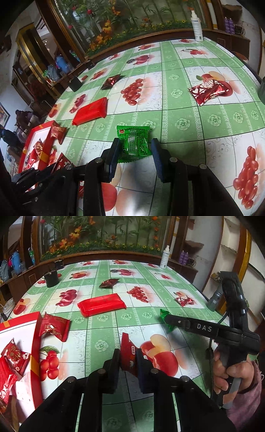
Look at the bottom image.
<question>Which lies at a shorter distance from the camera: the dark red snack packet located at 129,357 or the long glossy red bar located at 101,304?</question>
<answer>dark red snack packet</answer>
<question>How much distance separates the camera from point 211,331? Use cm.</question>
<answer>9</answer>
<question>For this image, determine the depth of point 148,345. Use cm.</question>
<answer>18</answer>
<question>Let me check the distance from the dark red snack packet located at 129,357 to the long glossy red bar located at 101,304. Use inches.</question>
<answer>6</answer>
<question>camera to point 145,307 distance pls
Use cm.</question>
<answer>26</answer>
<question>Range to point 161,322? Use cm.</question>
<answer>23</answer>
